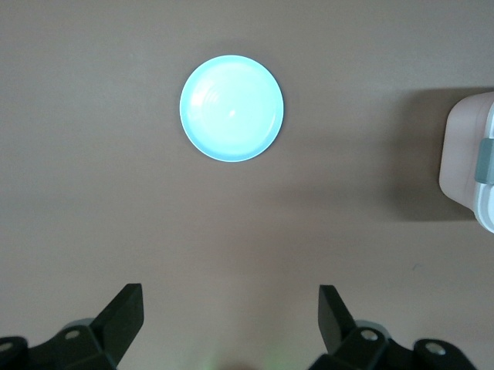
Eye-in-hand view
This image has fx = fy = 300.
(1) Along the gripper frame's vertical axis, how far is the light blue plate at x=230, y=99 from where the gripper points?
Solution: Up: 18.9 cm
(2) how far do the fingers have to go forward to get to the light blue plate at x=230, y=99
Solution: 39.6 cm
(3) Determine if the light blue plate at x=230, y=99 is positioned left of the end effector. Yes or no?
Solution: Yes
